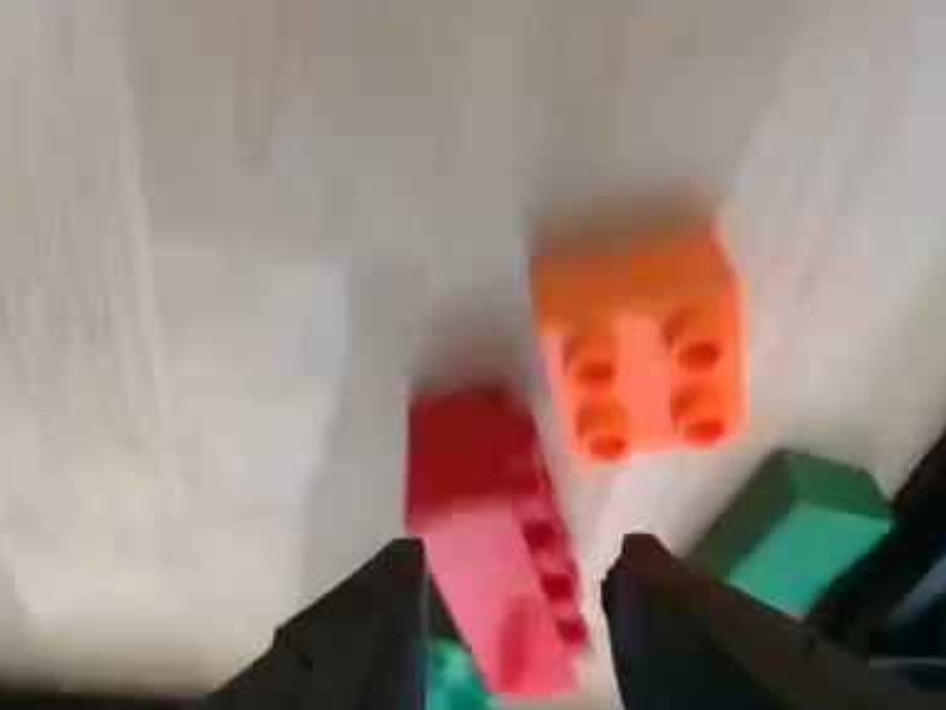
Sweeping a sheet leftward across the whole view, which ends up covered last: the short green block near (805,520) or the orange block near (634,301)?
the orange block
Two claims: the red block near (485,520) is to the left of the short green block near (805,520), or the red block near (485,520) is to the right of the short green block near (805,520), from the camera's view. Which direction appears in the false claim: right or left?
right
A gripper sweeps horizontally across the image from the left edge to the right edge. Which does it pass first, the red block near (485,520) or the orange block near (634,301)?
the red block
